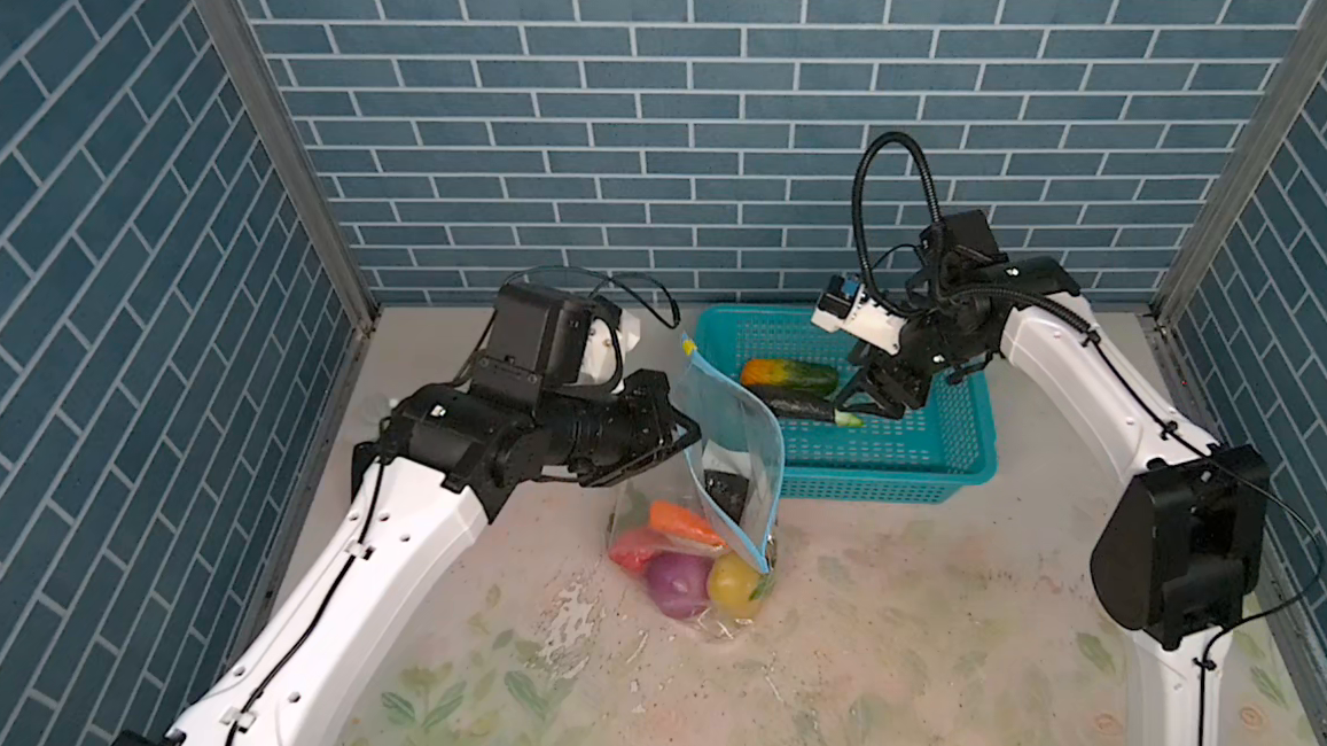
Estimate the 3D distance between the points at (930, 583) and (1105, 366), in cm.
41.9
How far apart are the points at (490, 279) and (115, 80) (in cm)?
51.9
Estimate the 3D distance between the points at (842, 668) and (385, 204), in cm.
82.7
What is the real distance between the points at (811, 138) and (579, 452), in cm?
59.8
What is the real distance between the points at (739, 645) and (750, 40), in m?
0.67
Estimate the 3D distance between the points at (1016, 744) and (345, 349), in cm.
102.9
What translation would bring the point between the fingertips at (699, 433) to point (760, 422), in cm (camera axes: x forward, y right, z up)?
4.2, 5.5, 0.7
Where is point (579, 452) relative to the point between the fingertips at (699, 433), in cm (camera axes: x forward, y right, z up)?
-12.4, -8.2, -0.7
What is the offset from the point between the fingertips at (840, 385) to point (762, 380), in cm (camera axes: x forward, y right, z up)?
18.1, -8.0, 0.6
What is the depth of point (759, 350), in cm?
112.5
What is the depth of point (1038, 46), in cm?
96.0
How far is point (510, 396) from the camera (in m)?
0.56
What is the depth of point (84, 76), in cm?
73.7
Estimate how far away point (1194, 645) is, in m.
0.59
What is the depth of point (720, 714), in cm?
86.9
